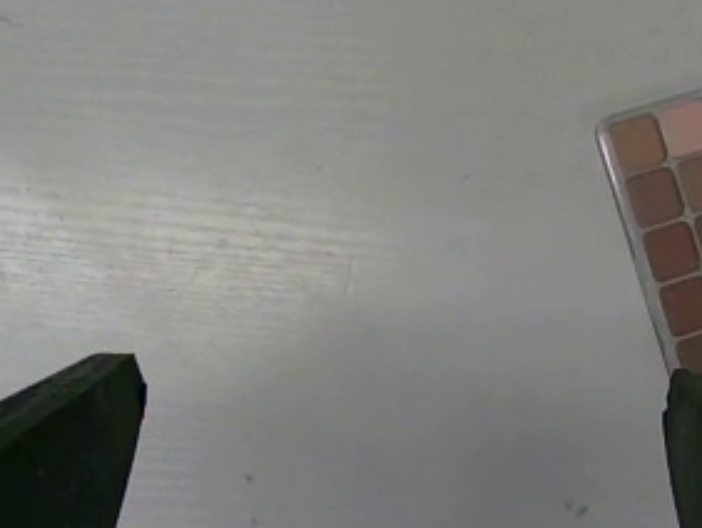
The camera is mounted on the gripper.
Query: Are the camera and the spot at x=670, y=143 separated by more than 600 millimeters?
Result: No.
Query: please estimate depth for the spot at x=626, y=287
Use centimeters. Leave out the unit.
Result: 35.5
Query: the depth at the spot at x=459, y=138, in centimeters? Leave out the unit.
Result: 35.6
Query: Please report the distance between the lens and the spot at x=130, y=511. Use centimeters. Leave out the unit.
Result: 34.7
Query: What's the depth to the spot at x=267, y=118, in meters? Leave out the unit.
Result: 0.355
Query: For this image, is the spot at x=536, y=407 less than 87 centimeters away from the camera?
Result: Yes.
